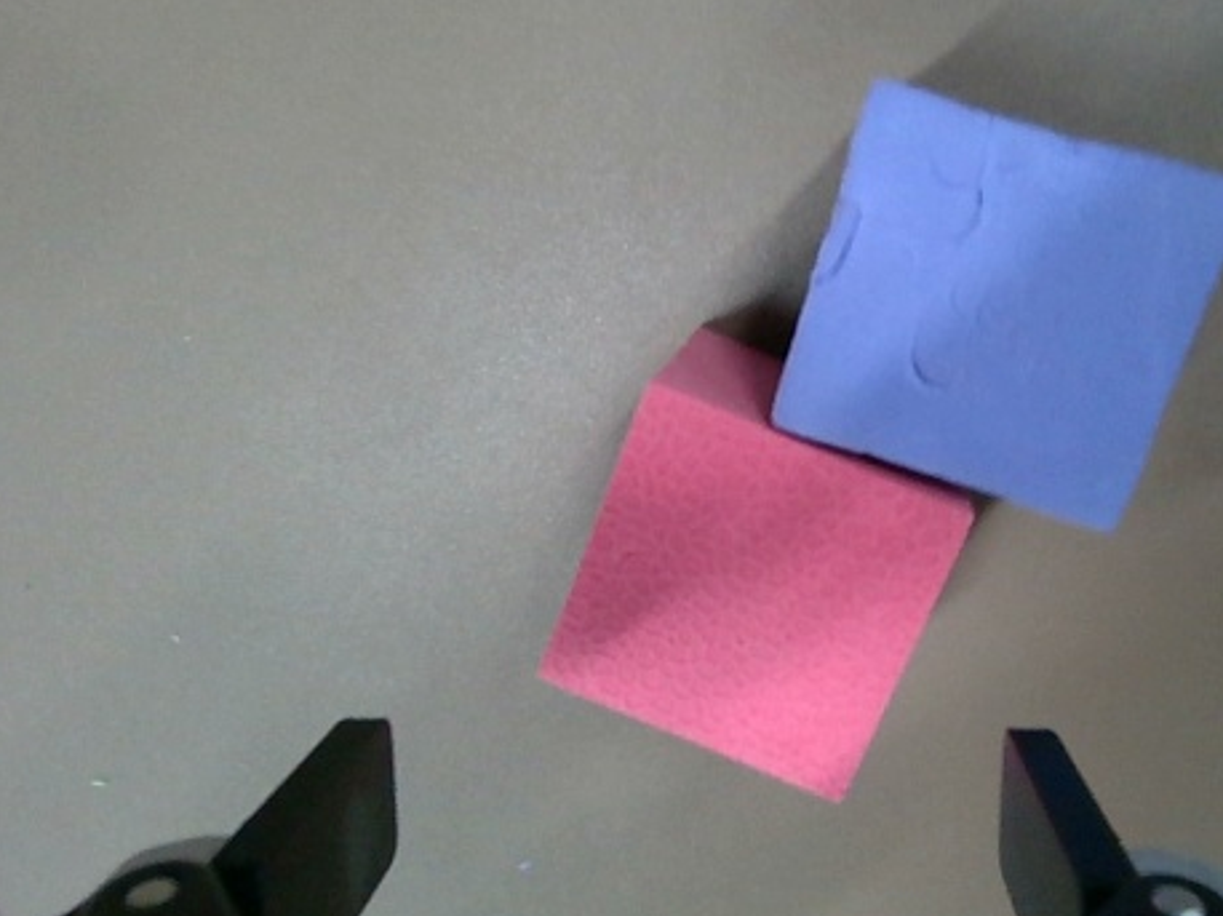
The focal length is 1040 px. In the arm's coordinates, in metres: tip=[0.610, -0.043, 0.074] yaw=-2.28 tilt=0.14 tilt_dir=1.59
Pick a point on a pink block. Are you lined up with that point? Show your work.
Pink block: at (765, 572)
Where the gripper would land: (719, 717)
Error right in the picture ≈ 0.008 m
Error up in the picture ≈ 0.027 m
Picture right, in the arm's axes = (cos(yaw), sin(yaw)) = (cos(-2.28), sin(-2.28)) = (-0.651, -0.759)
Picture up, in the arm's axes = (-sin(yaw), cos(yaw)) = (0.759, -0.651)
Move = error right × picture right + error up × picture up = 0.008 × (-0.651, -0.759) + 0.027 × (0.759, -0.651) = (0.015, -0.024) m
Goal = tip + move = (0.610, -0.043) + (0.015, -0.024) = (0.625, -0.067) m
Distance to move = √(0.015² + (-0.024)²) = 0.028 m
Lined up (within 0.02 m)? 0.028 ≥ 0.02, so no
